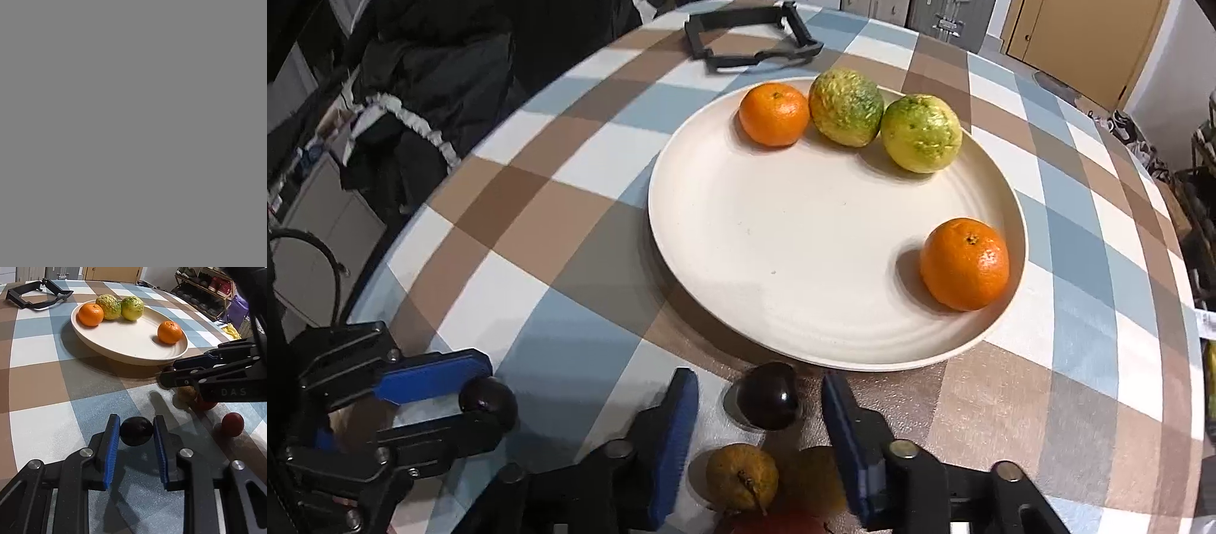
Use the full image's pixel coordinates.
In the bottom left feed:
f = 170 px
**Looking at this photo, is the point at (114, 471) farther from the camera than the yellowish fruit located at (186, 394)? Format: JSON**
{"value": false}

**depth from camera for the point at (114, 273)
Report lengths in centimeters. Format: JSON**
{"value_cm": 193.1}

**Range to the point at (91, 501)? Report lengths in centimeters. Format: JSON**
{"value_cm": 11.5}

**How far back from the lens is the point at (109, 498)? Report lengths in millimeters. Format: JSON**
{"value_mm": 120}

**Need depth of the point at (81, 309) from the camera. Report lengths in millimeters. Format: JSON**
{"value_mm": 233}

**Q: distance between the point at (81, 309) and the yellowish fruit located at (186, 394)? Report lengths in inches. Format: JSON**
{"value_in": 7.9}

